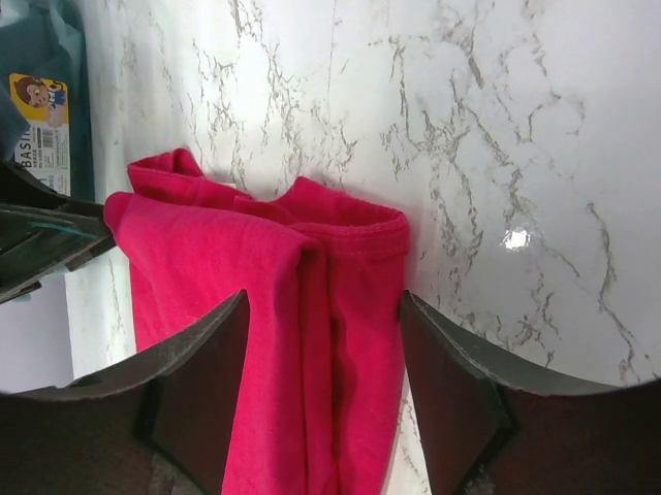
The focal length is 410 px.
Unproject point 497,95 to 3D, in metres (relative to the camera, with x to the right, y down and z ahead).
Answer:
(0.053, -0.048, 0.126)

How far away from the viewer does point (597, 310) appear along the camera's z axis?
11.3 centimetres

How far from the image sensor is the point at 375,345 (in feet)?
0.53

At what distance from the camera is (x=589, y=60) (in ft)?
0.35

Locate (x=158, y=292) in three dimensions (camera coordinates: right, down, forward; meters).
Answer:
(-0.101, 0.026, 0.240)

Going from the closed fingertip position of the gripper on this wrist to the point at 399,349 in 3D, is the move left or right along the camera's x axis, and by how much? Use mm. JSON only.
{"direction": "right", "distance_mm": 30}

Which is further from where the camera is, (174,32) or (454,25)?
(174,32)

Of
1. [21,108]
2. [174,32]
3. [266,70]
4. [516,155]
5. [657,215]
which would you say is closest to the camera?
[657,215]

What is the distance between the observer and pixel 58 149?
1.351 feet

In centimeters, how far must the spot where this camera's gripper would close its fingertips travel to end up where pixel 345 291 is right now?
1.4

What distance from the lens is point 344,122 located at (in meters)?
0.17

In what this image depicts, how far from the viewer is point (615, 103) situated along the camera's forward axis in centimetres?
10.4

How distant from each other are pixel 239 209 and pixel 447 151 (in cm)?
11.4

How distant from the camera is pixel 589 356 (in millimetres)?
116

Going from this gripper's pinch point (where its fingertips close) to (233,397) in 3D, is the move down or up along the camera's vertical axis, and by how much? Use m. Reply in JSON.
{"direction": "down", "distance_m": 0.025}

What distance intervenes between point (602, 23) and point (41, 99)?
46.2cm

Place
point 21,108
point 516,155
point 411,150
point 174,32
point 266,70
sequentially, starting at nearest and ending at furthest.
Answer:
point 516,155, point 411,150, point 266,70, point 174,32, point 21,108

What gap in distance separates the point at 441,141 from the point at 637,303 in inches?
2.99

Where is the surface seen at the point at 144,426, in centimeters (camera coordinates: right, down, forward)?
(-3.0, 2.9, 6.5)

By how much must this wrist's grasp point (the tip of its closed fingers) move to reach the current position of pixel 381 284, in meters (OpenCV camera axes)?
(0.022, -0.007, 0.003)

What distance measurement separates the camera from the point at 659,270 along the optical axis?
0.334 ft

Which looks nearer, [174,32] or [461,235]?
[461,235]

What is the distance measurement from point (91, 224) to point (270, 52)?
153mm

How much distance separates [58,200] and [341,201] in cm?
26.7

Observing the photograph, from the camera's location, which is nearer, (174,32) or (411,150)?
(411,150)

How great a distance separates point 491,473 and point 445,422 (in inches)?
0.92

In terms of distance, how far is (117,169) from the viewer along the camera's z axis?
39.2cm
